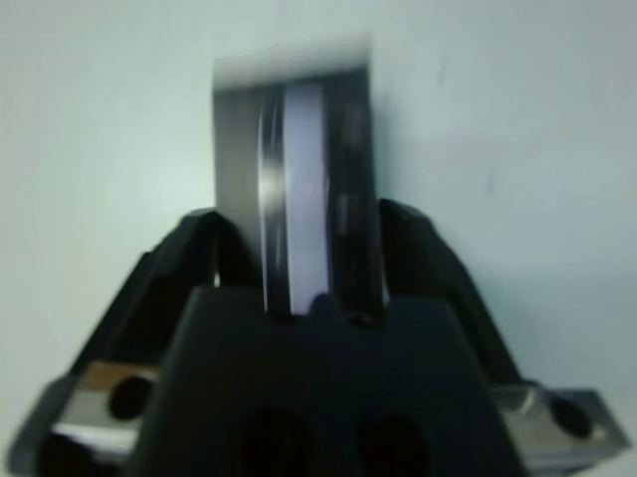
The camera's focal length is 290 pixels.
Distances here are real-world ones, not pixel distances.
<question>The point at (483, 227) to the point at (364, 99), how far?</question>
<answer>Just about 5.8cm.</answer>
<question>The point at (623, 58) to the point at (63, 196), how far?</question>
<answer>Just about 21.5cm.</answer>
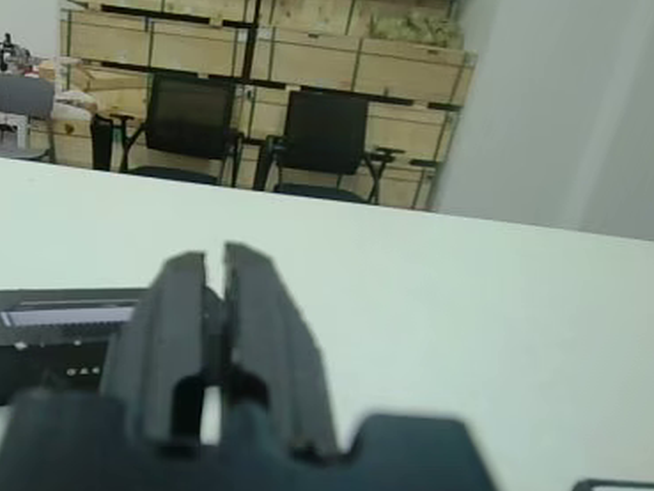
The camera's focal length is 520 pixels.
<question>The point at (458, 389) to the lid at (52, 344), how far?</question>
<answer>Just about 18.5cm.</answer>
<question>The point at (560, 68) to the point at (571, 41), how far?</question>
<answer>Just about 10.3cm.</answer>
